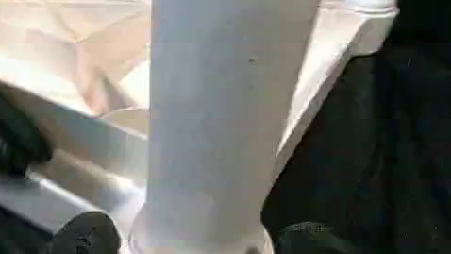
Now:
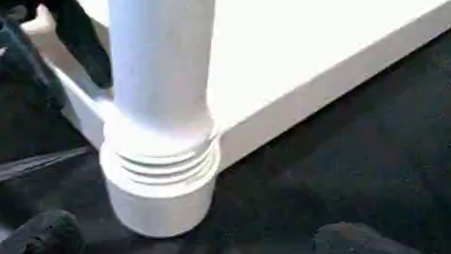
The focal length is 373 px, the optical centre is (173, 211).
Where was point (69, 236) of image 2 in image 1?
on the gripper
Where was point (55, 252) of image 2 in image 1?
on the gripper
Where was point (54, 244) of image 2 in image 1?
on the gripper
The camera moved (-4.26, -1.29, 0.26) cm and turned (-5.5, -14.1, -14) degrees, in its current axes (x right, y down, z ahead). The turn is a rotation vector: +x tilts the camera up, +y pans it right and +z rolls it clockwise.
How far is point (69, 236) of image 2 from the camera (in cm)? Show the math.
In image 1: it moves with the camera, so can't triangulate
Depth by eye ≈ 8.9 cm
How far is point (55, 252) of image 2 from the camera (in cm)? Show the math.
In image 1: it moves with the camera, so can't triangulate
Depth by eye ≈ 8.2 cm
